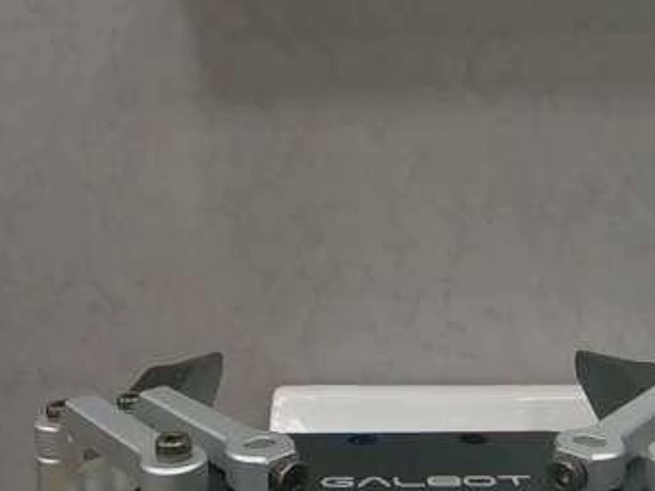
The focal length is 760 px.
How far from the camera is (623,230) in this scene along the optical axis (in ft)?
2.01

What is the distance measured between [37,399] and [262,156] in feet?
0.97

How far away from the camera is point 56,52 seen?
62.7cm

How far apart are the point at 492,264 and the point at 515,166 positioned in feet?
0.28

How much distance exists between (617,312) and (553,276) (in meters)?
0.06

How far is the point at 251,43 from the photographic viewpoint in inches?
23.97

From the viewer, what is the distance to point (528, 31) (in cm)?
58.7

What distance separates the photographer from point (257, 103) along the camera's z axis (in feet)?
2.03

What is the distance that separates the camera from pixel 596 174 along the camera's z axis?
0.61 meters

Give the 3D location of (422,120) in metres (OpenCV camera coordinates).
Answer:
(0.078, -0.102, 0.609)

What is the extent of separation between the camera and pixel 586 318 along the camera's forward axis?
0.63m

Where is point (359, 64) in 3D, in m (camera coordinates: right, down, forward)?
(0.026, -0.146, 0.604)

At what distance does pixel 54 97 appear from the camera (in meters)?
0.64

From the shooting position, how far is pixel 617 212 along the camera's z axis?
2.005 ft

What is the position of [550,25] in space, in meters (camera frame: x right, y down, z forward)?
(0.176, -0.174, 0.584)

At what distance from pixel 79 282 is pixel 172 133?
0.15 m

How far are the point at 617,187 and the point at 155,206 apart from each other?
0.38 metres

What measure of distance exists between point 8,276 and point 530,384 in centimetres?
45.7
